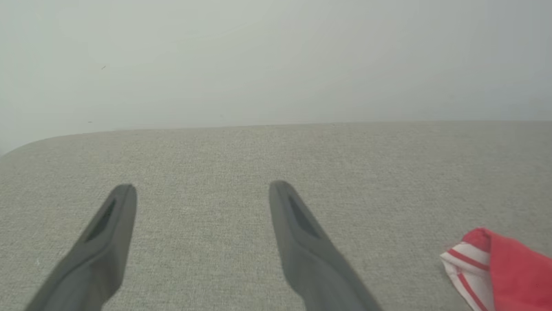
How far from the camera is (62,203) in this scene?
0.301 meters

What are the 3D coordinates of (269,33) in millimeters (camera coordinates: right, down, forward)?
(-12, -208, 586)

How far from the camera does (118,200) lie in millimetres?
88

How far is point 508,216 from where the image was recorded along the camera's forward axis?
0.288m

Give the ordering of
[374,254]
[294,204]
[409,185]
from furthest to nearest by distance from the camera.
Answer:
[409,185] > [374,254] > [294,204]

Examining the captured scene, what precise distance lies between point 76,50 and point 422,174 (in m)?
0.611

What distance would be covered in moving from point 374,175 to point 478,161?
10.8 centimetres

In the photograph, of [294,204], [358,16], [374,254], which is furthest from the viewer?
[358,16]

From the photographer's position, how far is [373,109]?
25.98 inches

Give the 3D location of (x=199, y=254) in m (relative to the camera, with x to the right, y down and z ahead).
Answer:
(-0.057, 0.074, 0.247)

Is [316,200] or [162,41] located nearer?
[316,200]

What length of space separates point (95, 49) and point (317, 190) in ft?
1.705

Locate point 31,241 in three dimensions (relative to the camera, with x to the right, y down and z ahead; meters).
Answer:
(-0.208, 0.074, 0.255)

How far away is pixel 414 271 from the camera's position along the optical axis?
0.240 m

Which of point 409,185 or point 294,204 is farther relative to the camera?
point 409,185

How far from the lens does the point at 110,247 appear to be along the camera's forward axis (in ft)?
0.244

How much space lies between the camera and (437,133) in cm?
42.5

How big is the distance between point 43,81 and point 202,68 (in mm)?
337

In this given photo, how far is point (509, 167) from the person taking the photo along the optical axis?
353mm

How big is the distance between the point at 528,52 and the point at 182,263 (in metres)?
0.658

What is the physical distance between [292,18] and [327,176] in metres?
0.343

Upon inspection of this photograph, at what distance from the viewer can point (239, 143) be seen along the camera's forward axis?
16.30 inches

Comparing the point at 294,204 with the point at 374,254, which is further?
the point at 374,254
